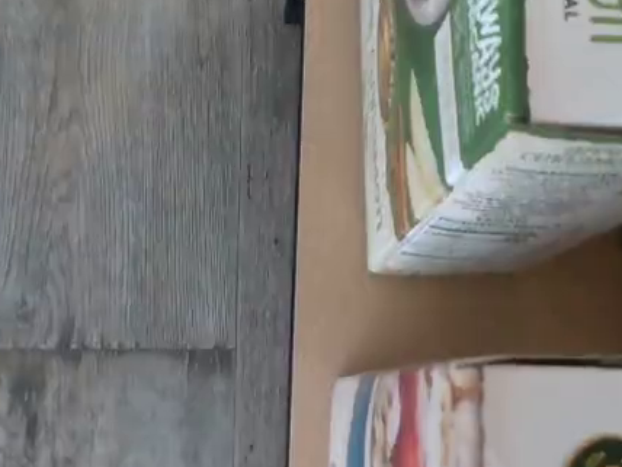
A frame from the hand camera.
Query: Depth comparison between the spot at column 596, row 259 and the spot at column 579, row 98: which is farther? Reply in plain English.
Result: Comparing the spot at column 579, row 98 and the spot at column 596, row 259, the more distant object is the spot at column 596, row 259.
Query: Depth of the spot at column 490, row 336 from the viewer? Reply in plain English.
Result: The z-distance from the camera to the spot at column 490, row 336 is 0.355 m.
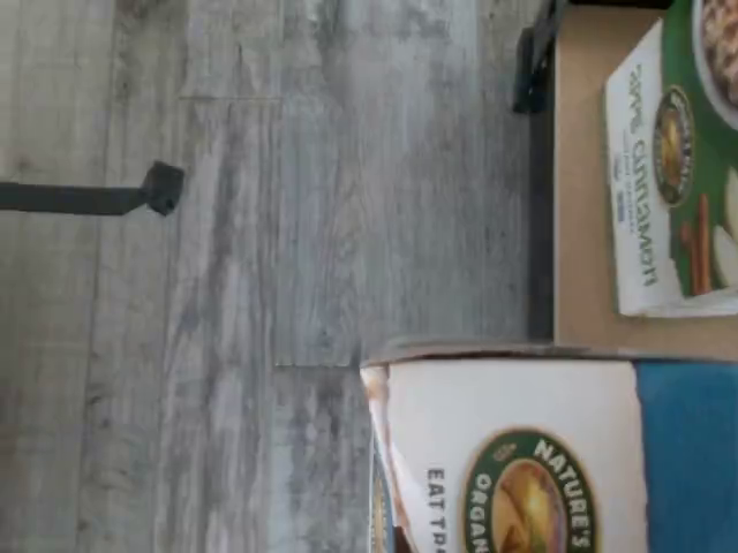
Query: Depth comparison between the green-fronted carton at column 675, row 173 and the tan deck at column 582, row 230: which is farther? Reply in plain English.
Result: Comparing the tan deck at column 582, row 230 and the green-fronted carton at column 675, row 173, the more distant object is the tan deck.
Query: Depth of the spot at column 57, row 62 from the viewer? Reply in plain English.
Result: The z-distance from the camera to the spot at column 57, row 62 is 0.475 m.
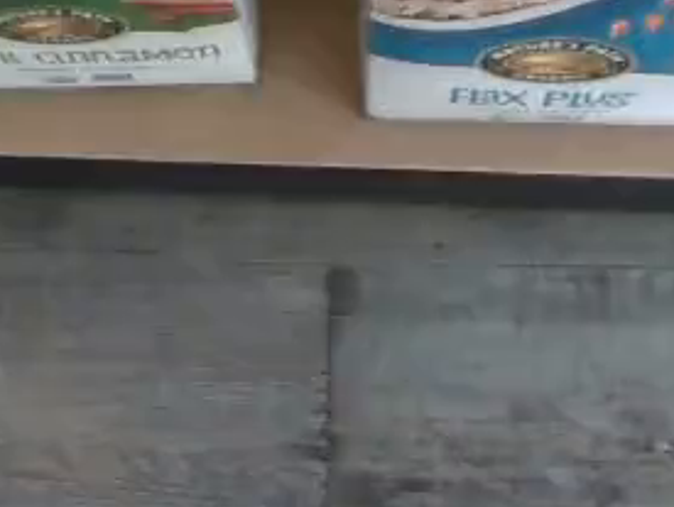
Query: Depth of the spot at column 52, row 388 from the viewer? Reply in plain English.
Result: The z-distance from the camera to the spot at column 52, row 388 is 0.635 m.
